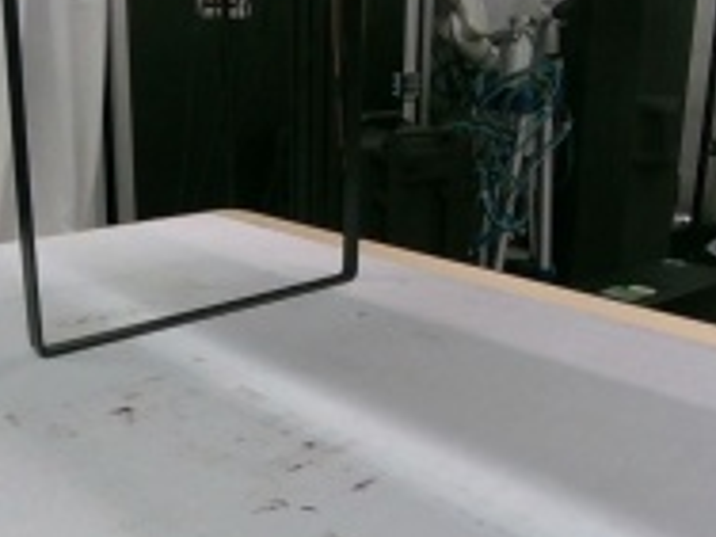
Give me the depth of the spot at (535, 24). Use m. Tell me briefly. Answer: I'd say 2.67 m.
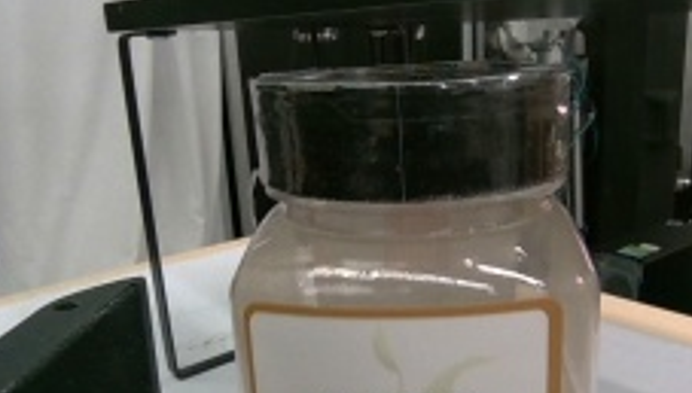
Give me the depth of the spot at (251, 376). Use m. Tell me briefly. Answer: I'd say 0.12 m.
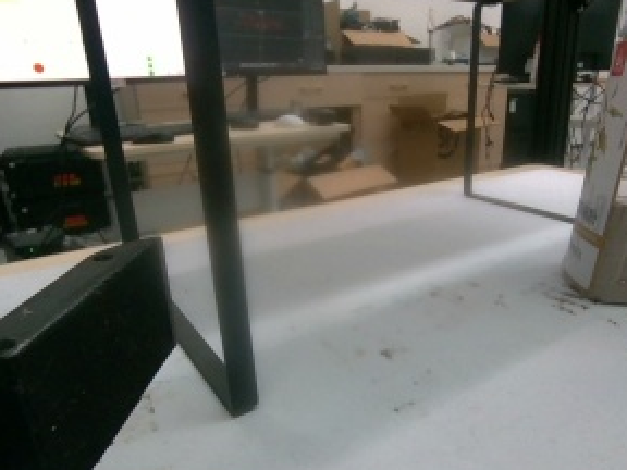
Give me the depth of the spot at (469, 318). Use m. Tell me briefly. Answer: I'd say 0.27 m.
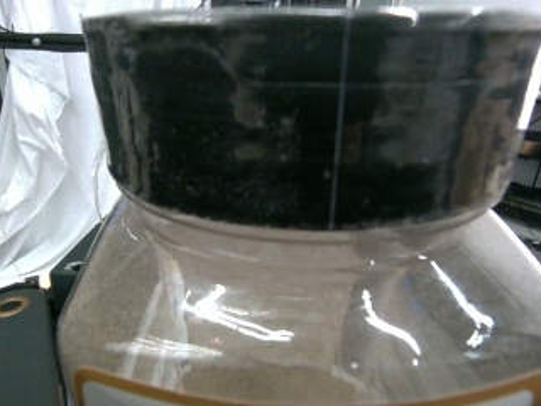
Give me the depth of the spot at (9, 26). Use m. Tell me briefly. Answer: I'd say 1.36 m.
